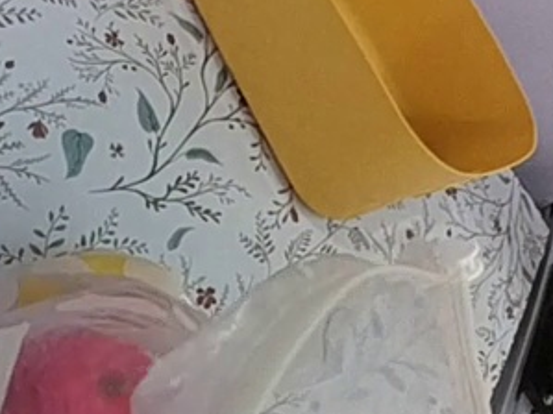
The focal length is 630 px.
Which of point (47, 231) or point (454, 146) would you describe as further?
point (454, 146)

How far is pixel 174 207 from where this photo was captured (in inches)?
14.84

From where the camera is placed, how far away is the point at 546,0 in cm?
63.9

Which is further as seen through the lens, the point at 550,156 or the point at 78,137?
the point at 550,156

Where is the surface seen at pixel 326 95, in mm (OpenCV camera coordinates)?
(32, -69, 387)

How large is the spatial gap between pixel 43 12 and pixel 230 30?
0.130 metres

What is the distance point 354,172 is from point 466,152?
0.160 metres

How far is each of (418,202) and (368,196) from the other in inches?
5.85

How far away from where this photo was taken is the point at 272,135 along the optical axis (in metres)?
0.434

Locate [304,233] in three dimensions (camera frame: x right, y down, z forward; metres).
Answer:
(0.019, 0.018, 0.438)

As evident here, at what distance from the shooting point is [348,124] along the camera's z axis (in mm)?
383

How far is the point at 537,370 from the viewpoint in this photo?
55.6 centimetres

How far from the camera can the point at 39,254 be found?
0.309 meters

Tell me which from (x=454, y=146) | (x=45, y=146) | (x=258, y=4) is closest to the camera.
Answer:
(x=45, y=146)

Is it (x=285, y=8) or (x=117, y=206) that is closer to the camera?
(x=117, y=206)

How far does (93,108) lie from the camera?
37.0 centimetres

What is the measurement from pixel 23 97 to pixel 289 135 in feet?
0.572

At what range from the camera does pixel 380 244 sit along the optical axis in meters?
0.487

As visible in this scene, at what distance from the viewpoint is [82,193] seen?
13.41 inches

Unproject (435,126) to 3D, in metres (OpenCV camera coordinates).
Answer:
(0.142, -0.072, 0.550)

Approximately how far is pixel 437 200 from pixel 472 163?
0.252 feet

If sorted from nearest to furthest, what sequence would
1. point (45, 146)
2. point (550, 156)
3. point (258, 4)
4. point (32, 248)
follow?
point (32, 248) < point (45, 146) < point (258, 4) < point (550, 156)

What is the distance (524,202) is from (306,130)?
1.261 ft
